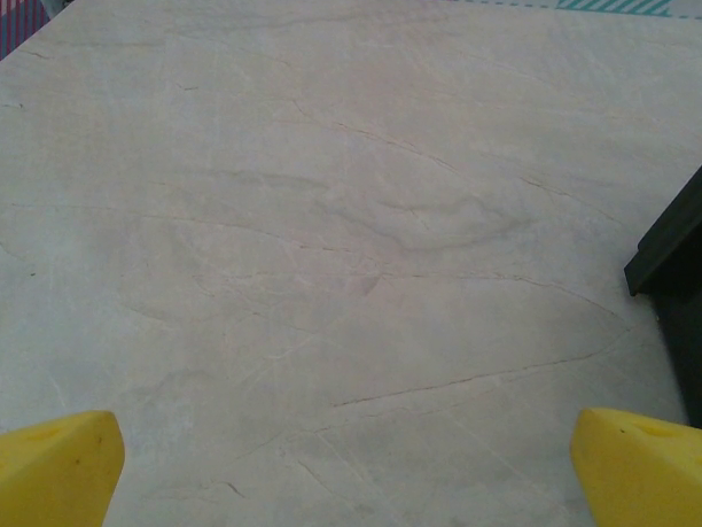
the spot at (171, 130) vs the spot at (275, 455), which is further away spot at (171, 130)
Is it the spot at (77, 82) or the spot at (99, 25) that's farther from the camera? spot at (99, 25)
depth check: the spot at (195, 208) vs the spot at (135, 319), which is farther spot at (195, 208)
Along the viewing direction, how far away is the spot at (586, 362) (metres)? 0.167
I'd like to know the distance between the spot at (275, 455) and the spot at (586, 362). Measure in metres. 0.116
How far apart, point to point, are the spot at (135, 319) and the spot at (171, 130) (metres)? 0.122
